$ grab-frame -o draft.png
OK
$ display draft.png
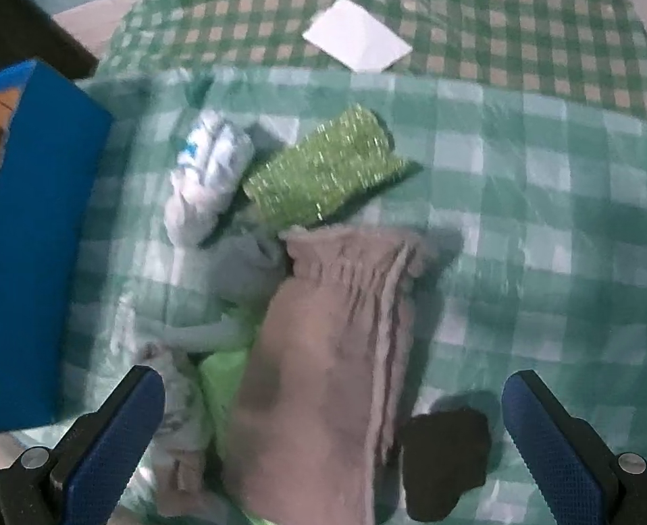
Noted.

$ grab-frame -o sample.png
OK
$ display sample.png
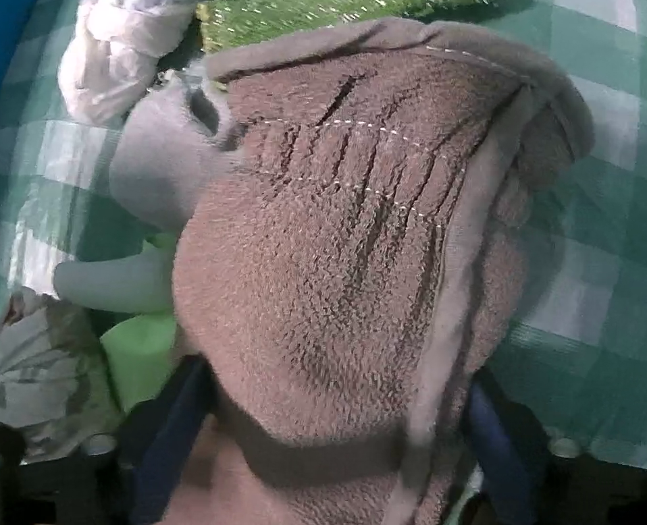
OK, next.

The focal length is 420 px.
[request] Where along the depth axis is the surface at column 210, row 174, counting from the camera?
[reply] 0.107 metres.
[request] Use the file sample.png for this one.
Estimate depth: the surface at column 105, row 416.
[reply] 0.136 metres.
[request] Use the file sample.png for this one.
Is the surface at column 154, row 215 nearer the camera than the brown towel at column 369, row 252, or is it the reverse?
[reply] The brown towel at column 369, row 252.
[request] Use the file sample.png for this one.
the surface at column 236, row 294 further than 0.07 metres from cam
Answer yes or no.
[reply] Yes.
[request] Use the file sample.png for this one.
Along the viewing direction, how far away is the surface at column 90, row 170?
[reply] 0.165 metres.
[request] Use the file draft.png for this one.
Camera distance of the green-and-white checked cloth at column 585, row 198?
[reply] 0.253 metres.
